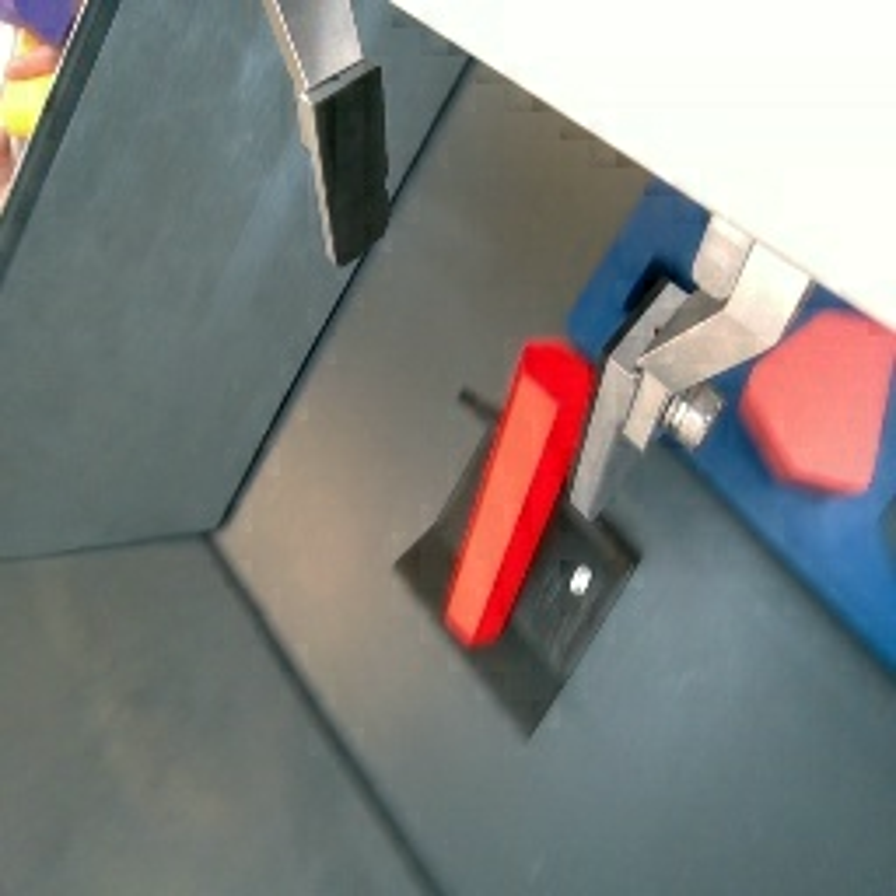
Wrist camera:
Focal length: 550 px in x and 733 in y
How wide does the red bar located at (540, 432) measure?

3.8 centimeters.

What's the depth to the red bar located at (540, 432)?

25.8 centimeters.

